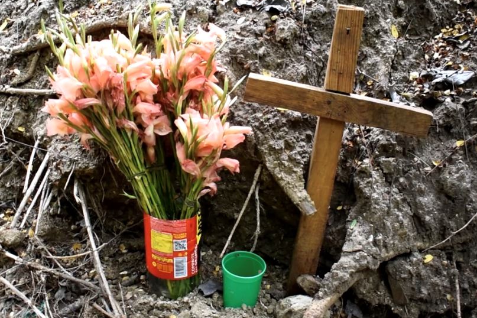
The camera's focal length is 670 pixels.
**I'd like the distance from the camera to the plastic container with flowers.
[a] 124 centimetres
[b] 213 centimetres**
a

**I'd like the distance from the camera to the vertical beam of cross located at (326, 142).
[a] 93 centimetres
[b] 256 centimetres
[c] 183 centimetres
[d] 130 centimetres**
d

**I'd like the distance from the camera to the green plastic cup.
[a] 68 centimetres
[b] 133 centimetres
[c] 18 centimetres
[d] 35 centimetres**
b

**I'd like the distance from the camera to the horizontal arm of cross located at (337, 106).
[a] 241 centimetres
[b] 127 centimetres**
b

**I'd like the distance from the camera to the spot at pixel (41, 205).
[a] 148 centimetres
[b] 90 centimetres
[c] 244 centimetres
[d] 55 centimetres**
a

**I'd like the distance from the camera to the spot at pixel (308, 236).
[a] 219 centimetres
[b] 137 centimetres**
b

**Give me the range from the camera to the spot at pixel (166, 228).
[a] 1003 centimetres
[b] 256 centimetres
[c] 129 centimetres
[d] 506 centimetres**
c

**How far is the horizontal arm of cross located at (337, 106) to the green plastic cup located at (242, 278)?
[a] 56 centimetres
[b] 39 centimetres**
b

